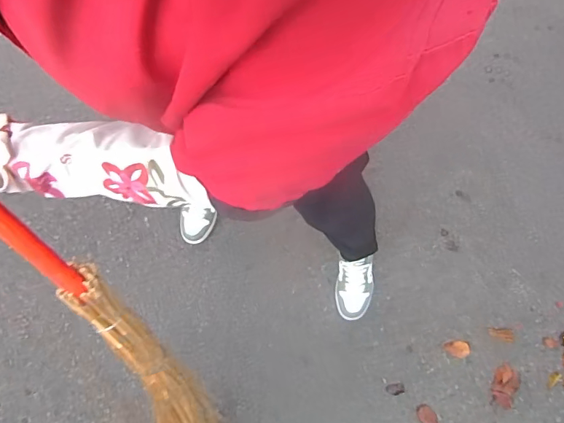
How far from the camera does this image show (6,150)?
0.354 meters

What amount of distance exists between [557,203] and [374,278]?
0.552 meters

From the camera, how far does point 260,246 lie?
1193 millimetres

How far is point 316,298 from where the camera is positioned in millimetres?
1159

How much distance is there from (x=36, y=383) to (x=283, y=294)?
623 mm

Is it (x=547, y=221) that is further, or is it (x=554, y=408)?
(x=547, y=221)

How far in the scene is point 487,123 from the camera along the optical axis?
1.299m

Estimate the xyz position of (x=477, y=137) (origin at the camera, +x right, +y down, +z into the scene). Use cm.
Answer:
(55.5, -21.0, 128.9)

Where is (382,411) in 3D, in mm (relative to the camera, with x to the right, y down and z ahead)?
(237, 471, 1073)

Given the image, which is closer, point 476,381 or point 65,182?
point 65,182

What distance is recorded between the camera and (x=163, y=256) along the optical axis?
46.32 inches

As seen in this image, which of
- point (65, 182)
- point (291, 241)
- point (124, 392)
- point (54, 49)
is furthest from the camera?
point (291, 241)

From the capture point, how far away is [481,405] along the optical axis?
3.524 feet

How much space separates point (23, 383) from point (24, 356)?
6.2 cm

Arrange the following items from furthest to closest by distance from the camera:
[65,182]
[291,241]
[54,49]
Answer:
[291,241] > [65,182] > [54,49]

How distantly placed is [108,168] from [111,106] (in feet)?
0.330

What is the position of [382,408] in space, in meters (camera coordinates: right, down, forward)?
(0.238, 0.464, 1.075)

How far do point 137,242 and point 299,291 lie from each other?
0.445 m

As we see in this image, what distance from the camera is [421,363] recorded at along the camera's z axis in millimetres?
1109

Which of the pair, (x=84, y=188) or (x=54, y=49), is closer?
(x=54, y=49)

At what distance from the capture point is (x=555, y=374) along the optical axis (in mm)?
1090

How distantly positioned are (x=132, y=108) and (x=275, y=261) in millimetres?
952

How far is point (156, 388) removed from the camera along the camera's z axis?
2.433 ft
